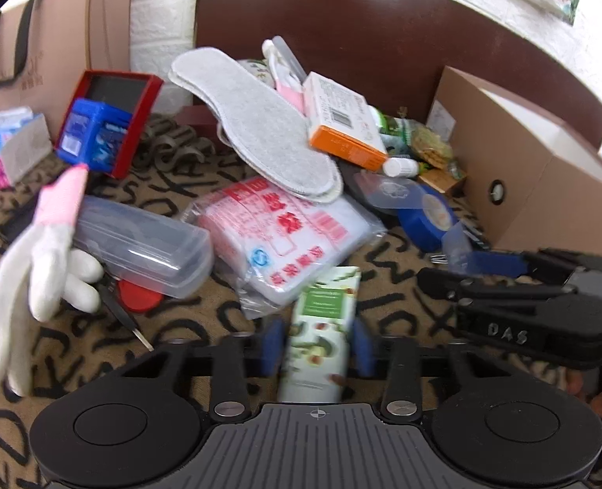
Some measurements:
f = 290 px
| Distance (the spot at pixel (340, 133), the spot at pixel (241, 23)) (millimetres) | 268 |
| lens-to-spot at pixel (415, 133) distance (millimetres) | 278 |
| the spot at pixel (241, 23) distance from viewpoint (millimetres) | 315 |
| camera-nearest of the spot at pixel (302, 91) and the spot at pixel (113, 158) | spot at pixel (113, 158) |
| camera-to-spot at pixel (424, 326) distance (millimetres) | 170 |
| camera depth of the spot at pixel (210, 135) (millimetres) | 260 |
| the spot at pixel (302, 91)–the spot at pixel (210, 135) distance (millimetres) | 103 |
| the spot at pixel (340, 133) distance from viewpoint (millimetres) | 214 |
